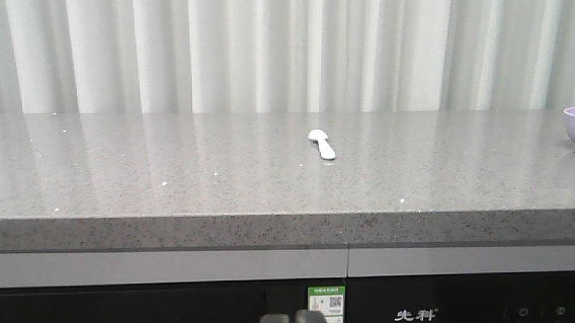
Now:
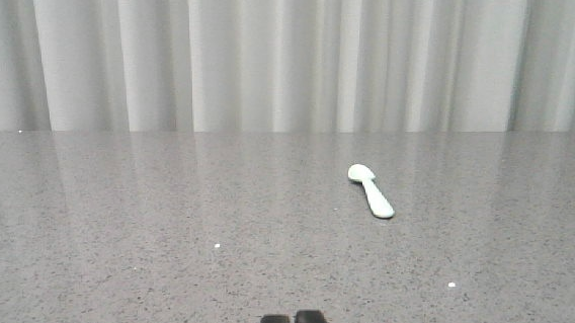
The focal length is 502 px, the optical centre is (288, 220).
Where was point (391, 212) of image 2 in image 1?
[334, 156]
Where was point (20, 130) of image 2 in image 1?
[54, 112]
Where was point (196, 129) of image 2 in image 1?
[195, 111]
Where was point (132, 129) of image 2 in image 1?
[143, 111]
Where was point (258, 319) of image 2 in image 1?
[242, 202]
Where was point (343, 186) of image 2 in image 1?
[305, 144]
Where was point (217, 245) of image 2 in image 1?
[215, 173]
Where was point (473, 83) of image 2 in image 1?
[412, 73]
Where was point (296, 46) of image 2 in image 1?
[272, 44]
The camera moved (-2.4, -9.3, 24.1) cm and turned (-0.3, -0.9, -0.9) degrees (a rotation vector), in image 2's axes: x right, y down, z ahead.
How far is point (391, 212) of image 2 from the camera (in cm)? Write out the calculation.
Match in image 1: (334, 156)
Lens distortion: small
Corrected for the turn = (334, 156) rotated by (0.3, 0.9, 0.9) degrees = (343, 154)
Shift in y = 154 - 212 = -58 px
Pixels from centre = 154 - 220 = -66 px
Depth = (focal length * move down - pixels from centre * move ahead) / shift = (502 * (-9.3) - (-66) * 24.1) / (-58) = (-4668.6 - (-1590.6)) / (-58) = -3078 / (-58) = 53.1 cm
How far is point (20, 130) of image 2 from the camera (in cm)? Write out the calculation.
Match in image 1: (54, 112)
Lens distortion: small
Corrected for the turn = (54, 112) rotated by (0.3, 0.9, 0.9) degrees = (65, 106)
Shift in x = 65 - 20 = 45 px
Pixels from centre = 65 - 288 = -223 px
Depth = (focal length * move right - pixels from centre * move ahead) / shift = (502 * (-2.4) - (-223) * 24.1) / 45 = (-1204.8 - (-5374.3)) / 45 = 4169.5 / 45 = 92.7 cm
